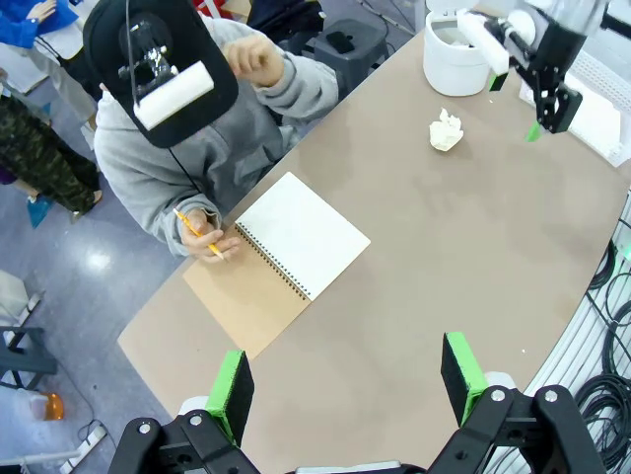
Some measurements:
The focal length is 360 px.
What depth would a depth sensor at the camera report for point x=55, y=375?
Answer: 61.4 inches
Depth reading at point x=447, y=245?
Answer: 22.3 inches
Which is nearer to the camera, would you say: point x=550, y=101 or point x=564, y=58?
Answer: point x=564, y=58
